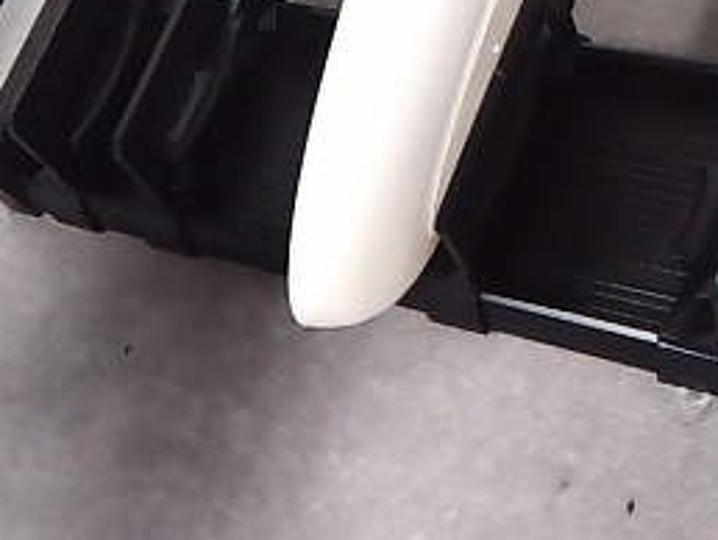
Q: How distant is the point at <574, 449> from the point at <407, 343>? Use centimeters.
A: 7.8 centimeters
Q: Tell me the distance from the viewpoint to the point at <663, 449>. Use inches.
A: 16.5 inches
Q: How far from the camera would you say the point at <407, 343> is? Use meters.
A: 0.471 meters
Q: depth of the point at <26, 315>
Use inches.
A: 21.3 inches
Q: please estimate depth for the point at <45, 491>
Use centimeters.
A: 49.8 centimeters
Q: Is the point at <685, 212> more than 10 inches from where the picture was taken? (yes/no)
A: Yes
